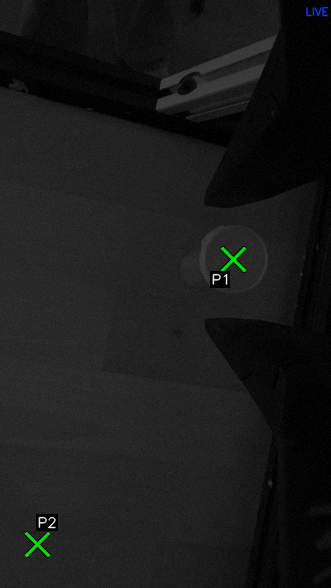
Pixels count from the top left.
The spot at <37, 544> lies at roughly one hundred sixty-four millimetres from the camera.
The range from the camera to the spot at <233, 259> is one hundred eighteen millimetres.
